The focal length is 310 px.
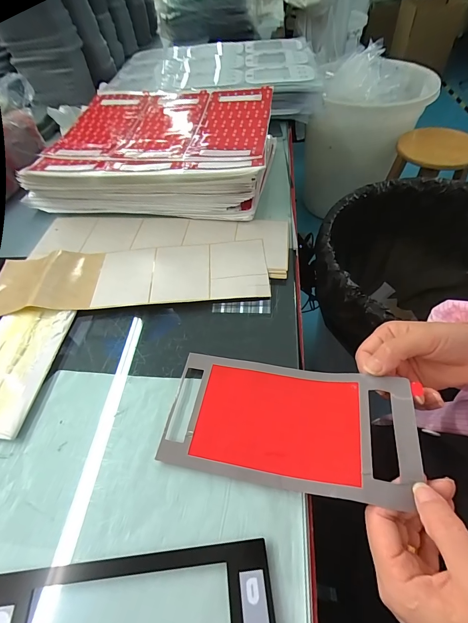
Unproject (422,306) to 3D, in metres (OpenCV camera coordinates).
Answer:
(0.624, -0.015, 1.032)

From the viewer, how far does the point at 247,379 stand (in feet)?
0.951

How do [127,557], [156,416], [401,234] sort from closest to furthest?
[127,557] → [156,416] → [401,234]

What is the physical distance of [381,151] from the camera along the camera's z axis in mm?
1338

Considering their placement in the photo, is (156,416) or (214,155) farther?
(214,155)

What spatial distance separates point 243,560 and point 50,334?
0.915 feet

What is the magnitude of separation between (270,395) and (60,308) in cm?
25.2

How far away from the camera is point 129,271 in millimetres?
386

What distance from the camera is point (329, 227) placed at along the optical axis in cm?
70.8

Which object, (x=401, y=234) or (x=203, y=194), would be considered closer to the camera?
(x=203, y=194)

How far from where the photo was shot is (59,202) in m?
0.454

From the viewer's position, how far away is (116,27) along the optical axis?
36.12 inches

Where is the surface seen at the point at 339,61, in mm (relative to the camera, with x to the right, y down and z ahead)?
(453, -1078, 1339)

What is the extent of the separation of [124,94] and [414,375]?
627 mm

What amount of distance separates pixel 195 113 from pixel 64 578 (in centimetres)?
56.0

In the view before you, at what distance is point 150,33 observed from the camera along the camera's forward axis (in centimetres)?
112.4

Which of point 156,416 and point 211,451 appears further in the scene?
point 156,416

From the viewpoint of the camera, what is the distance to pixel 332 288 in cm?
60.3

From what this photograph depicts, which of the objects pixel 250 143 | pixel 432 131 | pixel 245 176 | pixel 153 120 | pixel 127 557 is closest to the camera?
pixel 127 557

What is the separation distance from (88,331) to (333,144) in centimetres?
129.0

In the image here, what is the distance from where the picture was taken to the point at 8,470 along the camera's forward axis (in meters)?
0.264

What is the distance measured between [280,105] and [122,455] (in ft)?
2.031

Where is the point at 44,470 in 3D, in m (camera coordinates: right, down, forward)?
(-0.159, 0.133, 0.262)
